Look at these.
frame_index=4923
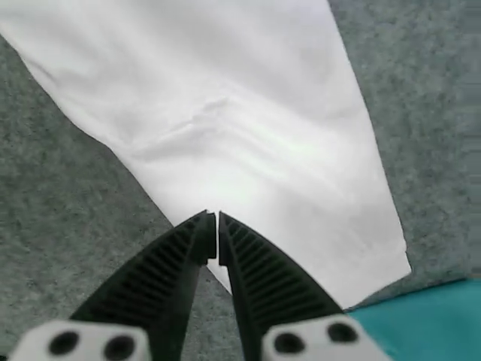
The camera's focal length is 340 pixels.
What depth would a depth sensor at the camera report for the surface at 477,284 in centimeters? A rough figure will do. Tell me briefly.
Depth: 23 cm.
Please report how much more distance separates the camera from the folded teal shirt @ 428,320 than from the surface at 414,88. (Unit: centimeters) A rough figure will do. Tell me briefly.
5 cm behind.
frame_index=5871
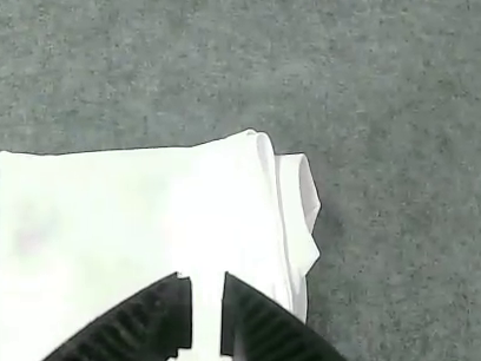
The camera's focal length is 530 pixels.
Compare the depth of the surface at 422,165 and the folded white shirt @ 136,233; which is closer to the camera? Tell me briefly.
Closer: the folded white shirt @ 136,233
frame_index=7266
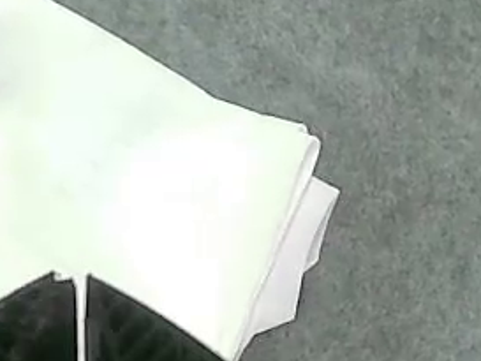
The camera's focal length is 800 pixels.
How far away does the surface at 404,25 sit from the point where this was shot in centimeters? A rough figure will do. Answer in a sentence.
I'd say 42 cm.
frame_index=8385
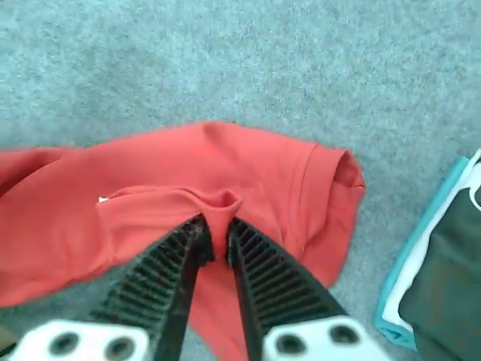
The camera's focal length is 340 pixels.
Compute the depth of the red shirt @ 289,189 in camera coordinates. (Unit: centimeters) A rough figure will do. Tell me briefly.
About 22 cm from the camera.
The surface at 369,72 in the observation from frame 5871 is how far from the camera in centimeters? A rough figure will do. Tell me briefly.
Somewhere near 37 cm.
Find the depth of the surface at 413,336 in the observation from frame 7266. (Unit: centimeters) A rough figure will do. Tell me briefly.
Estimated at 41 cm.
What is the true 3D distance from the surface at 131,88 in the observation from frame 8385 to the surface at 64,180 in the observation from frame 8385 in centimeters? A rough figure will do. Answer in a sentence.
It comes to 9 cm.
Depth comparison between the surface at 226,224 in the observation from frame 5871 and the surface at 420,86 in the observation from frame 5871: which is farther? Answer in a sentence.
That would be the surface at 420,86 in the observation from frame 5871.
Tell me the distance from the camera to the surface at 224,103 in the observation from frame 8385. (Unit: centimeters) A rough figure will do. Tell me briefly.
Estimated at 26 cm.
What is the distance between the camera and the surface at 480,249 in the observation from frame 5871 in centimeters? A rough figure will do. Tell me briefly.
35 cm, roughly.
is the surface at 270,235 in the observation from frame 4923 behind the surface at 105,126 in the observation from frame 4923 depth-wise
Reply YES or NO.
YES
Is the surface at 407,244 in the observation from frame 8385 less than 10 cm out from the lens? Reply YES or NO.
NO
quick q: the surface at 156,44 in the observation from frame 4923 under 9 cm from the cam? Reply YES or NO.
NO
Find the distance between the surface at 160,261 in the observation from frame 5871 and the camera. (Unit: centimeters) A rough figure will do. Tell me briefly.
28 cm.
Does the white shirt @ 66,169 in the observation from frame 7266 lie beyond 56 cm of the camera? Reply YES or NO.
NO
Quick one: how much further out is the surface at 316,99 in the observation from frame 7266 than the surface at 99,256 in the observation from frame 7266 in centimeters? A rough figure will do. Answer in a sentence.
The surface at 316,99 in the observation from frame 7266 sits 10 cm further back.
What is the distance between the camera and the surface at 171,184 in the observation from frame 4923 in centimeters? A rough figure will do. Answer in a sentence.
I'd say 20 cm.
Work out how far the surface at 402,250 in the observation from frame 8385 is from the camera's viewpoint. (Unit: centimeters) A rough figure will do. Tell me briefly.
Approximately 26 cm.
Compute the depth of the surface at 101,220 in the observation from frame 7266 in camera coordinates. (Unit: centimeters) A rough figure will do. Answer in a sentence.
I'd say 29 cm.
